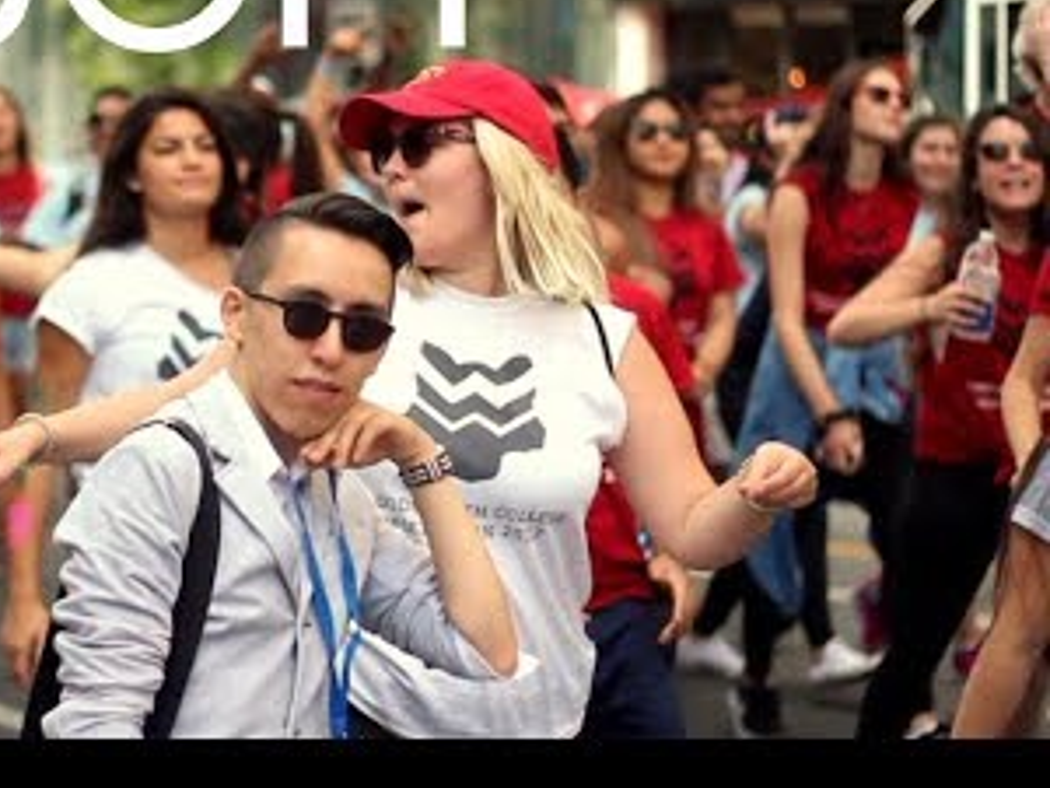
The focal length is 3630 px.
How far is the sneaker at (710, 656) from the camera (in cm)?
1087.5
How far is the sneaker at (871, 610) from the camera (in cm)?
1078.9
